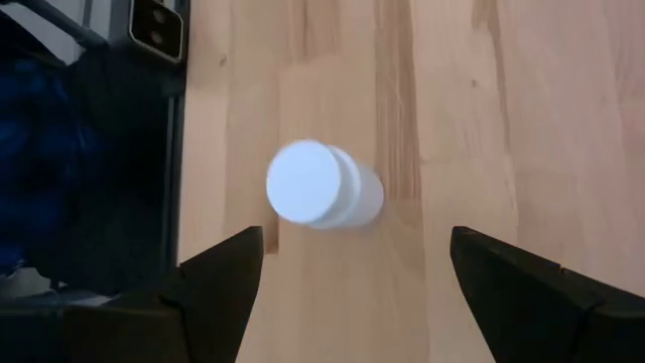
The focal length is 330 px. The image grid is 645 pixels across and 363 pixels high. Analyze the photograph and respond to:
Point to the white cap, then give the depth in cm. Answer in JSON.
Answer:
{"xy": [305, 182], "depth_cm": 13.6}

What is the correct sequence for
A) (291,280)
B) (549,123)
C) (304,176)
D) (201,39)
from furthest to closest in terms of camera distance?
(201,39), (291,280), (549,123), (304,176)

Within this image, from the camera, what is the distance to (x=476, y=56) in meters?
0.185

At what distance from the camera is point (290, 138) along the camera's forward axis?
0.226 meters

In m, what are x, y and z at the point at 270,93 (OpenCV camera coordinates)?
(-0.038, -0.065, 0.238)

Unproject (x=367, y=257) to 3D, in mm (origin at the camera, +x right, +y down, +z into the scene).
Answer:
(27, 45, 195)

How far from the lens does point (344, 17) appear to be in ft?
0.728

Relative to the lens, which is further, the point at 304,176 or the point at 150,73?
the point at 150,73

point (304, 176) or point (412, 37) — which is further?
point (412, 37)

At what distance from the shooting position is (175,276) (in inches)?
2.74

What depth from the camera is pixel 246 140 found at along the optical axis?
0.791 ft

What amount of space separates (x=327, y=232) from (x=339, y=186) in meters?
0.081

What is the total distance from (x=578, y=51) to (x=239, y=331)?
0.670ft

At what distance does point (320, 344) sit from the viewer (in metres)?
0.199

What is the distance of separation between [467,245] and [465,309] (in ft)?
0.320

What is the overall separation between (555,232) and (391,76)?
0.125 meters

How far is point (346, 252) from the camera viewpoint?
0.660 ft

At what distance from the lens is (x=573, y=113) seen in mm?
164
